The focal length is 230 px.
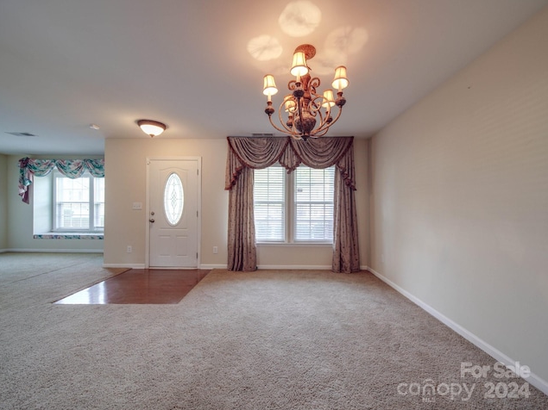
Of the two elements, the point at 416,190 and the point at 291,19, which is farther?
the point at 416,190

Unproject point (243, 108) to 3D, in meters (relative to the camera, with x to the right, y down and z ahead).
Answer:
(-0.40, -1.28, 3.04)

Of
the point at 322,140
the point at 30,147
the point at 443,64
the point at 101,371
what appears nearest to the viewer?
the point at 101,371

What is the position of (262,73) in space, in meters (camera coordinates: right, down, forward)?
(-0.11, -1.28, 2.23)

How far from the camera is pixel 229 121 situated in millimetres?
3492

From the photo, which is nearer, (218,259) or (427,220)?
(427,220)

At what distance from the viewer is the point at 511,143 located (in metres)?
1.69

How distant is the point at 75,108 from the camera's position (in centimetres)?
302

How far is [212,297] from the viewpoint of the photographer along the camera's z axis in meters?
2.93

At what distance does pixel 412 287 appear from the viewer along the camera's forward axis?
2.87 m

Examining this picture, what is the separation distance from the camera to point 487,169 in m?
1.88

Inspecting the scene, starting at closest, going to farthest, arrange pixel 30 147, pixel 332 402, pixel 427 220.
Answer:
pixel 332 402, pixel 427 220, pixel 30 147

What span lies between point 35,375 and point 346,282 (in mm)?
3421

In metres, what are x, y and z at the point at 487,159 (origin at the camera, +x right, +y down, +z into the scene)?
(1.75, -0.37, 1.88)

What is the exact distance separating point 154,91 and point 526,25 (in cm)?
325

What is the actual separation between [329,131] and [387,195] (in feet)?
4.61

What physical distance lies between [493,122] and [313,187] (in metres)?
2.70

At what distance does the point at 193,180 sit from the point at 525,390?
4553mm

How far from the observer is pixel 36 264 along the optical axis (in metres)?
4.49

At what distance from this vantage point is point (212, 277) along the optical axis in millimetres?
3749

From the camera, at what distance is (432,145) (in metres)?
2.51

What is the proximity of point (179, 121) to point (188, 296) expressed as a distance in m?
2.54

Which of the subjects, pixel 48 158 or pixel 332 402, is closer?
pixel 332 402
